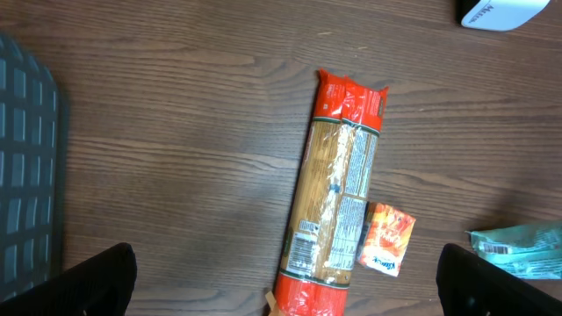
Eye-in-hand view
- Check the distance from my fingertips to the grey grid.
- Estimated at 11.1 inches.
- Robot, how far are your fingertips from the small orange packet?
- Looks like 10.7 inches.
